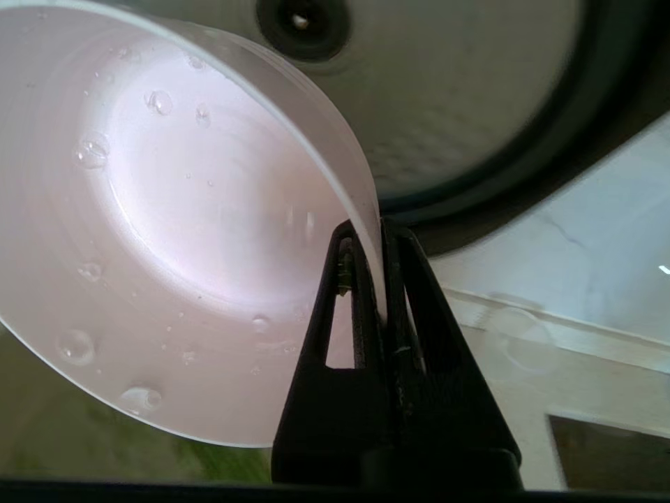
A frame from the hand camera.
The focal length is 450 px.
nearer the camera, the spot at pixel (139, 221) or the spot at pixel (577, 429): the spot at pixel (139, 221)
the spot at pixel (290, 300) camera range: 18.1 centimeters
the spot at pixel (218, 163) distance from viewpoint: 16.0 centimeters
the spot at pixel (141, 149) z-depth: 16.3 centimeters
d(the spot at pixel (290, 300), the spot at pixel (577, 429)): 48.7 centimeters
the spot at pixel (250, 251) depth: 17.7 centimeters
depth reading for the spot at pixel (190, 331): 18.2 centimeters
